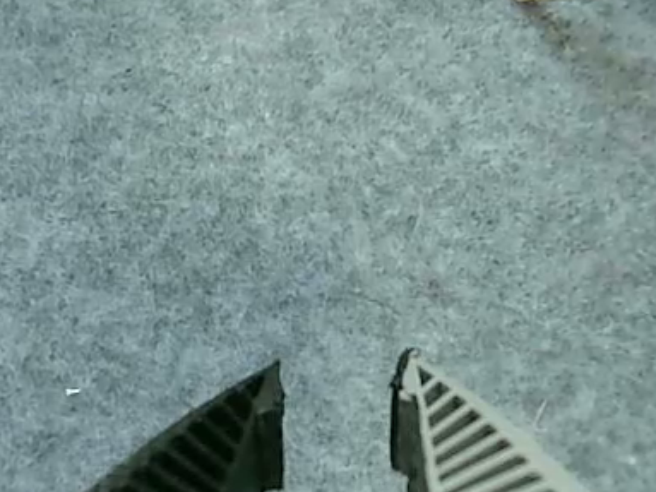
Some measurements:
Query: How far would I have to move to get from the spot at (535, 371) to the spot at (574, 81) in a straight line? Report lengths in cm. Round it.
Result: 6 cm
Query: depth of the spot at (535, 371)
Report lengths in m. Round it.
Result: 0.16 m
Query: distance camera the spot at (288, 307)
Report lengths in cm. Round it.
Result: 17 cm
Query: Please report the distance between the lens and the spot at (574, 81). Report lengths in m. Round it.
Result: 0.17 m
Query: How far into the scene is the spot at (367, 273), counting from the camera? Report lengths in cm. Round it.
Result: 17 cm
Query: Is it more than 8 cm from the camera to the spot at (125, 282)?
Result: yes
